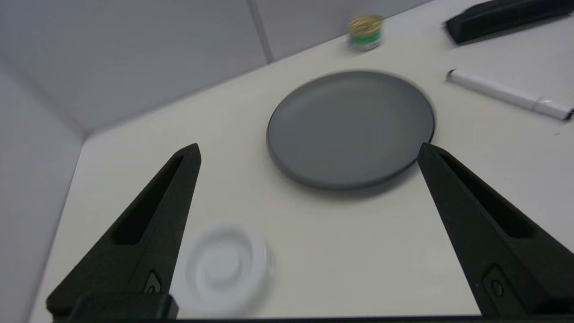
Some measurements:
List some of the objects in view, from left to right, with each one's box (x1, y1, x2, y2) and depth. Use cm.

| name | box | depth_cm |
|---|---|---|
| black plastic object | [46, 144, 201, 320] | 6.7 |
| white round lid | [180, 223, 272, 317] | 30.3 |
| gray round plate | [267, 71, 435, 189] | 40.4 |
| small tin can | [347, 15, 383, 52] | 50.3 |
| black plastic object | [417, 144, 574, 317] | 7.1 |
| white marker | [446, 69, 574, 120] | 34.5 |

